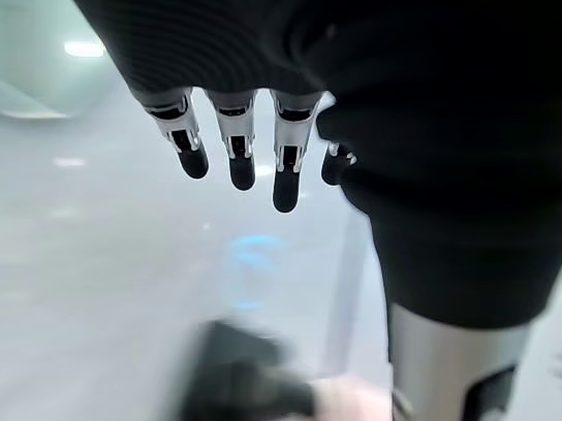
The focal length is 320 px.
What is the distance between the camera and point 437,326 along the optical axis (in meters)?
0.062

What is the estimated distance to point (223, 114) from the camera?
5.35 inches

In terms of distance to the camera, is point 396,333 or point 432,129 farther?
point 396,333

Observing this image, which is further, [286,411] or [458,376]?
[286,411]

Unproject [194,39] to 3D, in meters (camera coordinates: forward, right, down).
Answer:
(0.070, -0.018, -0.035)

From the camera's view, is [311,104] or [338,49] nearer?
[338,49]

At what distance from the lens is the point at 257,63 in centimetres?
7.7

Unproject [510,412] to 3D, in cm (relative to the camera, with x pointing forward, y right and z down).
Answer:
(41.5, 30.1, 26.5)

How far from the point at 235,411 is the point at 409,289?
0.591 feet

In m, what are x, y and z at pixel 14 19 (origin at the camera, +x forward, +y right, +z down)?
(0.223, -0.181, -0.130)

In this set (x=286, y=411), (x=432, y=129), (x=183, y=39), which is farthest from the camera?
(x=286, y=411)

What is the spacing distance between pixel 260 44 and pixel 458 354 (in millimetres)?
72

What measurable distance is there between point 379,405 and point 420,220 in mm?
219

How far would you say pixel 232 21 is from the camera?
64 millimetres

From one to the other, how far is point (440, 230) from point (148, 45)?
2.77 inches

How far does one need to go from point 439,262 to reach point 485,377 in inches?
1.15

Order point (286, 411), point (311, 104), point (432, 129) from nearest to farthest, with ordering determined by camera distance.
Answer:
point (432, 129) < point (311, 104) < point (286, 411)

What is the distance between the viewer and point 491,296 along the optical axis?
56 millimetres

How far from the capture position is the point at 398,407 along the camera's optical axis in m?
0.080

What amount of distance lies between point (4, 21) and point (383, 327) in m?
0.398

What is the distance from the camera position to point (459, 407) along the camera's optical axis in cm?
6.9

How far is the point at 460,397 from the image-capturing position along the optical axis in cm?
6.8

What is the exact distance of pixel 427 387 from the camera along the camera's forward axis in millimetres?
71
